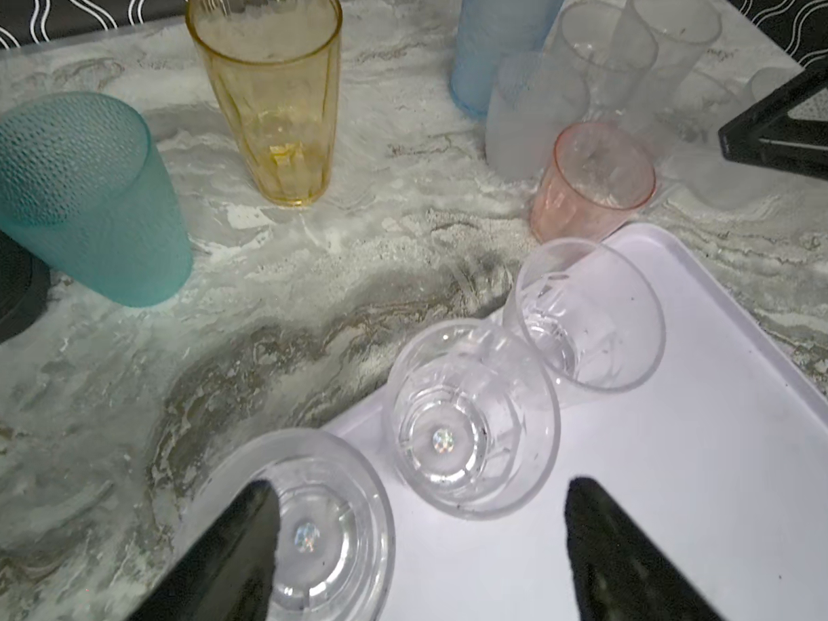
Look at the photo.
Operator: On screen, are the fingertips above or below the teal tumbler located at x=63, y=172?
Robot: below
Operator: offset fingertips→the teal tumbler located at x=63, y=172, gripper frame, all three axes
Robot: left by 20.5 centimetres / up by 0.7 centimetres / forward by 18.5 centimetres
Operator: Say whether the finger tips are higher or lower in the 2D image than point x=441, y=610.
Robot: higher
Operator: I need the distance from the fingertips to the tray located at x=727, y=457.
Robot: 30.4 centimetres
